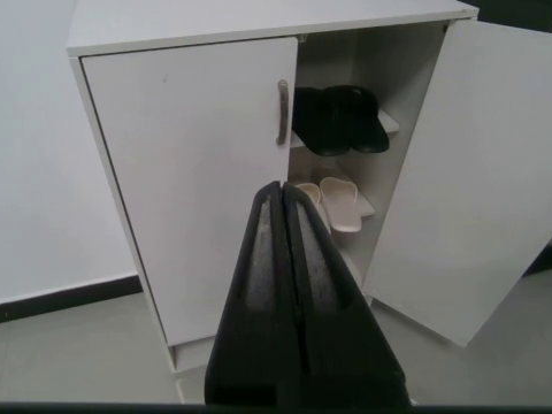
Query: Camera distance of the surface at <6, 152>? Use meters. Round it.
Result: 0.60 m
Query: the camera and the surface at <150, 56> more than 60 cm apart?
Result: No
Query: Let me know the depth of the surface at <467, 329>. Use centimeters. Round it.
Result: 67 cm
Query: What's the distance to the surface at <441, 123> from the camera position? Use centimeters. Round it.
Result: 52 cm
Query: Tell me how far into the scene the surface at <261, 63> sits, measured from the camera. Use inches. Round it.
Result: 15 in
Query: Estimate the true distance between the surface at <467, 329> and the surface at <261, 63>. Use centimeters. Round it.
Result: 57 cm
